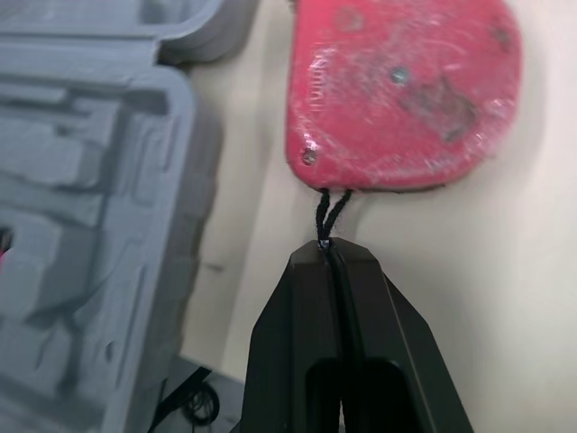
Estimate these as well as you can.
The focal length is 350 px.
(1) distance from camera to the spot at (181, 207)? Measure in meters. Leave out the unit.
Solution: 0.098
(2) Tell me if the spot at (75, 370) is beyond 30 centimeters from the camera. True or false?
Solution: False
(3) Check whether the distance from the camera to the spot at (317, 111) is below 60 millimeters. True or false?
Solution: False
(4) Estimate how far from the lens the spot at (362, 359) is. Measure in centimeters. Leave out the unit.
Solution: 5.8
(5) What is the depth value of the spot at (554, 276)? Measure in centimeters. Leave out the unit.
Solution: 8.4
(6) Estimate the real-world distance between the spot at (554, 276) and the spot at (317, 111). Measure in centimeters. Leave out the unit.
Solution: 7.1
